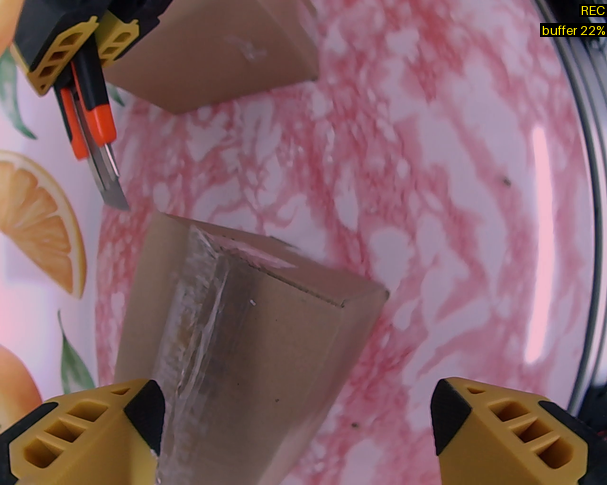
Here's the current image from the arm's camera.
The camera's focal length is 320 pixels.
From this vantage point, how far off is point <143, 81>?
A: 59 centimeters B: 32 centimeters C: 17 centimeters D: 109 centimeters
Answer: B
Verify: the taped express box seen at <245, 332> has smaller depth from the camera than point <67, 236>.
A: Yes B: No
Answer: A
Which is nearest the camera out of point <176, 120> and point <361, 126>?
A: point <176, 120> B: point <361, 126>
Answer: B
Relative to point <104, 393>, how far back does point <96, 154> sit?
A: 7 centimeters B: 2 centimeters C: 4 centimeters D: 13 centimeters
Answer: A
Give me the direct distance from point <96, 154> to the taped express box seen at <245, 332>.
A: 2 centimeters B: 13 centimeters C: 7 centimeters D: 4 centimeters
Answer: B
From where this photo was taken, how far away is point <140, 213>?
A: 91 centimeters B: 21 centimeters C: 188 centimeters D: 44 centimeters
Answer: D
